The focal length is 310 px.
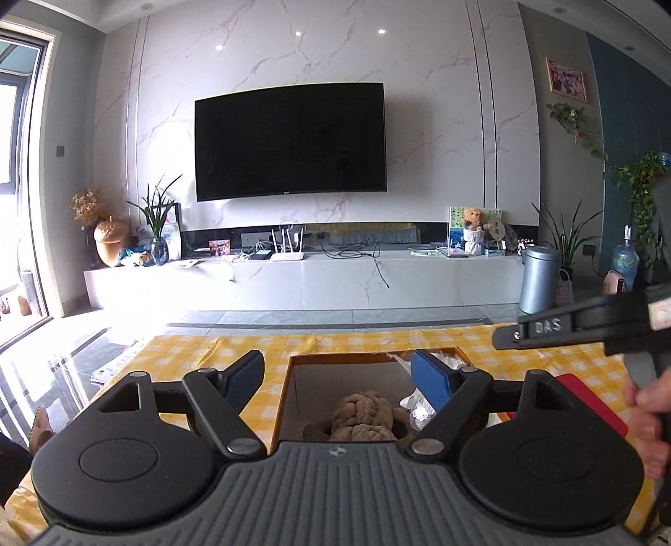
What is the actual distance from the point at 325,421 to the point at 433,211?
1.839 m

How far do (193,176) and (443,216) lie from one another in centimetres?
170.5

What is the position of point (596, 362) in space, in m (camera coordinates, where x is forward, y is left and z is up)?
(0.449, -0.522, -0.161)

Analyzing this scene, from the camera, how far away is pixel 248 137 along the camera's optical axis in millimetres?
1723

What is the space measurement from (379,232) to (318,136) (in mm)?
732

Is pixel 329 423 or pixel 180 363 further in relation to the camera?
pixel 180 363

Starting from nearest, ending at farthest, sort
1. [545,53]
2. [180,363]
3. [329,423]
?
[329,423], [180,363], [545,53]

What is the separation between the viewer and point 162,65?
165.1 centimetres

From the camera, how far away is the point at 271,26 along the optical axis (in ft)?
5.191

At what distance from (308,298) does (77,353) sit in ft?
4.782

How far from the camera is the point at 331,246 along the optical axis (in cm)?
202.1

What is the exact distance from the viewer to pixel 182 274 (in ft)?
5.990

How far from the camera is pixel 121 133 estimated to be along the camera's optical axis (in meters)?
1.796

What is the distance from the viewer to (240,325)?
1690 mm

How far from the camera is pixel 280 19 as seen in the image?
5.127ft

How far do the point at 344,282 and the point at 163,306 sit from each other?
1.230 m

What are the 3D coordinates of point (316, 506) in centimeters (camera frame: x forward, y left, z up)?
(4.7, 0.4, -4.2)

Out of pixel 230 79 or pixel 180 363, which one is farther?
pixel 230 79

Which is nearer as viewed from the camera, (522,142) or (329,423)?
(329,423)

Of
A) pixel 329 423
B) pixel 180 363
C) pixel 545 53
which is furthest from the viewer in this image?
pixel 545 53

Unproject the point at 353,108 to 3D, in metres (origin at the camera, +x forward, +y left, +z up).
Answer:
(1.659, -0.098, 1.033)

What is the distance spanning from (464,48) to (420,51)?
1.126 feet

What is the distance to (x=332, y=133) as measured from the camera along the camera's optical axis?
67.31 inches
